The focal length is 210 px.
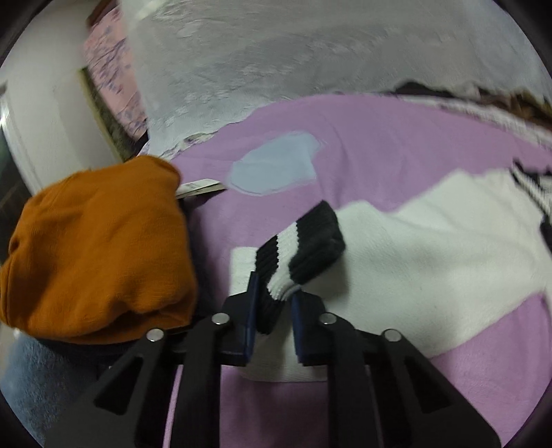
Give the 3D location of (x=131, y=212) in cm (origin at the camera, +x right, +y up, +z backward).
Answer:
(-9.3, 0.9, -11.8)

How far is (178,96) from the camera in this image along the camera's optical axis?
58.8cm

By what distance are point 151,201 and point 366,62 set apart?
0.621 metres

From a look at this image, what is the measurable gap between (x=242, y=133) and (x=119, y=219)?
0.395m

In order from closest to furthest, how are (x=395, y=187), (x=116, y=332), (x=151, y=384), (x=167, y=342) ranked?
(x=151, y=384)
(x=167, y=342)
(x=116, y=332)
(x=395, y=187)

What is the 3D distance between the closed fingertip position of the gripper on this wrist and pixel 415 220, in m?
0.117

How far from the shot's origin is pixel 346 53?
1.360 ft

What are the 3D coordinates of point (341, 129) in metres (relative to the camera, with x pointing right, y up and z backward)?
(0.112, 0.160, -0.311)

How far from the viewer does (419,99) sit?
0.360m

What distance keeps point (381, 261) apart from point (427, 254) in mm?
34

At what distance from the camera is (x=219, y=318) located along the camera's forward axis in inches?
3.00

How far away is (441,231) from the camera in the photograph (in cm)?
12.0

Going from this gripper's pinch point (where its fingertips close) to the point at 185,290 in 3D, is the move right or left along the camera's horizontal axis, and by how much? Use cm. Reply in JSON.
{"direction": "left", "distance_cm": 5.0}

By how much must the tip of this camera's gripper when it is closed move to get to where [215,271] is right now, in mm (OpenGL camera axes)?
(-51, -6, -50)

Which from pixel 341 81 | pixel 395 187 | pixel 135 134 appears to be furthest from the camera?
pixel 135 134

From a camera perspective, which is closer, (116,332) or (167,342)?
(167,342)

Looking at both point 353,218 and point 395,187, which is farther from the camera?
point 395,187

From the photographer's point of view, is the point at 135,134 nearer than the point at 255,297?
No

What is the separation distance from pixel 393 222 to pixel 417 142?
20.1cm

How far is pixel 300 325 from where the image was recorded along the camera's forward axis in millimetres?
76

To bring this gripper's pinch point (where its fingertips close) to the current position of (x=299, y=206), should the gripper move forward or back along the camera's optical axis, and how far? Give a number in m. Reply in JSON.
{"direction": "forward", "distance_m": 0.074}

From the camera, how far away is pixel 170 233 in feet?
0.407

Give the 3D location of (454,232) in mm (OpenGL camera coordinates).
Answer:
(135, -5, -116)

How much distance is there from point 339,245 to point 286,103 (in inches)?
20.34

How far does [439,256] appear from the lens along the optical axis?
10.6 cm

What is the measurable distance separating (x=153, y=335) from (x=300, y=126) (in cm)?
39.0

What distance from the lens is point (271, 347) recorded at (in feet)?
0.355
